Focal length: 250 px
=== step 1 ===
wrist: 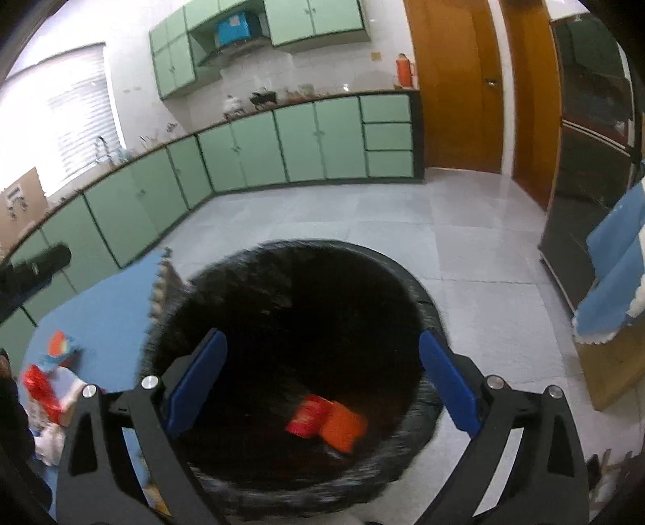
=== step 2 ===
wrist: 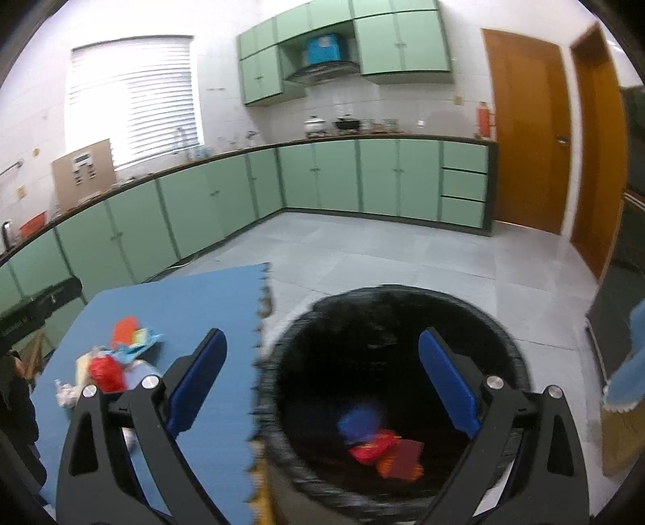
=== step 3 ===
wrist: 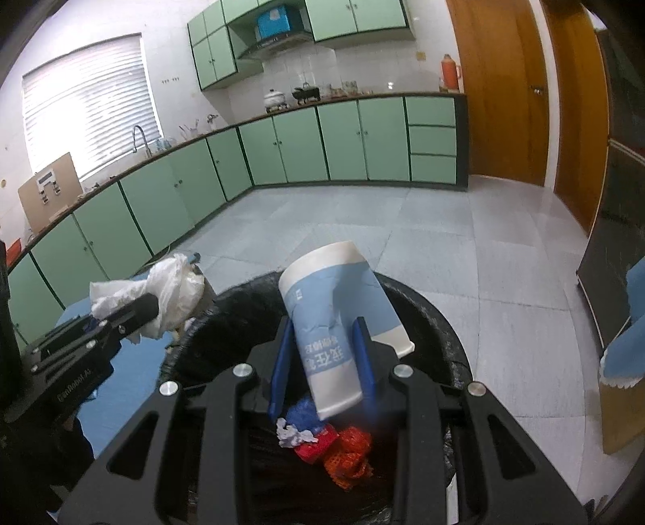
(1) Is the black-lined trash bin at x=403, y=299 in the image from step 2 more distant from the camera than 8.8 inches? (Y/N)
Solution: Y
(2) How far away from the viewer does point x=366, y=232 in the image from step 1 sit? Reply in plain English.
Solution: The range from the camera to point x=366, y=232 in the image from step 1 is 52.6 inches.
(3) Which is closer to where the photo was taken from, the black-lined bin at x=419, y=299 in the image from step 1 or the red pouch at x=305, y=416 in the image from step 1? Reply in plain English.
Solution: Out of the black-lined bin at x=419, y=299 in the image from step 1 and the red pouch at x=305, y=416 in the image from step 1, closest to the camera is the black-lined bin.
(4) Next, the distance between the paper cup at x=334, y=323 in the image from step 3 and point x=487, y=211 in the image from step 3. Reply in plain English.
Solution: The real-world distance between the paper cup at x=334, y=323 in the image from step 3 and point x=487, y=211 in the image from step 3 is approximately 65.6 inches.
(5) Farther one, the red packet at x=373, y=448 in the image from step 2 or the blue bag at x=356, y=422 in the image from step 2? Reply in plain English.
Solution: Between the red packet at x=373, y=448 in the image from step 2 and the blue bag at x=356, y=422 in the image from step 2, the more distant from the lens is the blue bag.
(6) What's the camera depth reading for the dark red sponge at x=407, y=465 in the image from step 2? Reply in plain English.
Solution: The dark red sponge at x=407, y=465 in the image from step 2 lies at roughly 12.1 inches from the camera.
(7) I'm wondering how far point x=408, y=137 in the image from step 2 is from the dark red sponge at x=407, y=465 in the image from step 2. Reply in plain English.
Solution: A string stretched from the dark red sponge at x=407, y=465 in the image from step 2 to point x=408, y=137 in the image from step 2 would measure 77.8 inches.
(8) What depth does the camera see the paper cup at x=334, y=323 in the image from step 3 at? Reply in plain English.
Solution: Measured from the camera, the paper cup at x=334, y=323 in the image from step 3 is 4.1 inches away.
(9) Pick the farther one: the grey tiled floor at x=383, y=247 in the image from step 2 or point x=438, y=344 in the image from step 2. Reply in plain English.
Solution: Of the grey tiled floor at x=383, y=247 in the image from step 2 and point x=438, y=344 in the image from step 2, the one farther from the camera is the grey tiled floor at x=383, y=247 in the image from step 2.
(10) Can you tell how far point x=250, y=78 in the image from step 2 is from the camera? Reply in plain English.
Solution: The estimated depth of point x=250, y=78 in the image from step 2 from the camera is 84.3 inches.
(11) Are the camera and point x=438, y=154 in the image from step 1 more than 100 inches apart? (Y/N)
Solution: N
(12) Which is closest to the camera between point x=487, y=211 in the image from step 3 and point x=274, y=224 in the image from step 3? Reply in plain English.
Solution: The nearer to the camera, of point x=487, y=211 in the image from step 3 and point x=274, y=224 in the image from step 3, is point x=487, y=211 in the image from step 3.
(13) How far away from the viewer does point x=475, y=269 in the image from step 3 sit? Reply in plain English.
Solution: By my estimate, point x=475, y=269 in the image from step 3 is 38.5 inches from the camera.
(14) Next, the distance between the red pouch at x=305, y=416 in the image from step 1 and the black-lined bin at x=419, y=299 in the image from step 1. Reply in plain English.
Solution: The segment joining the red pouch at x=305, y=416 in the image from step 1 and the black-lined bin at x=419, y=299 in the image from step 1 has a length of 11.0 inches.
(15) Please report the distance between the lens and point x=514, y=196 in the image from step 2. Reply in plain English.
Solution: Point x=514, y=196 in the image from step 2 sits 68.9 inches from the camera.
